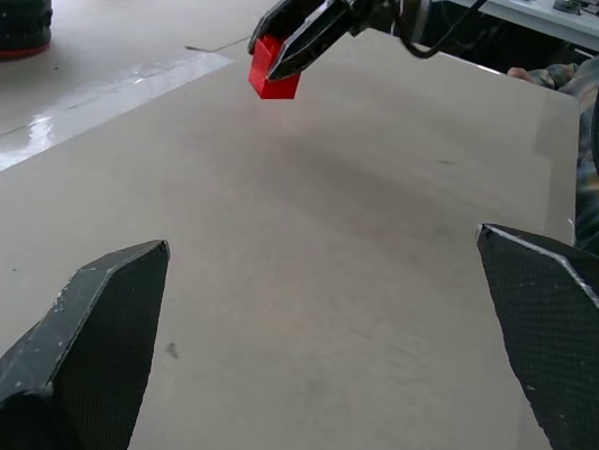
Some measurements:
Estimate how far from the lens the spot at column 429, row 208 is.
Approx. 32.6 cm
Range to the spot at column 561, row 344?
Approx. 7.1 cm
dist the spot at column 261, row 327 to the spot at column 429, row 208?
Approx. 16.6 cm
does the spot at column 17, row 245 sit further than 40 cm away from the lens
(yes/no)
No
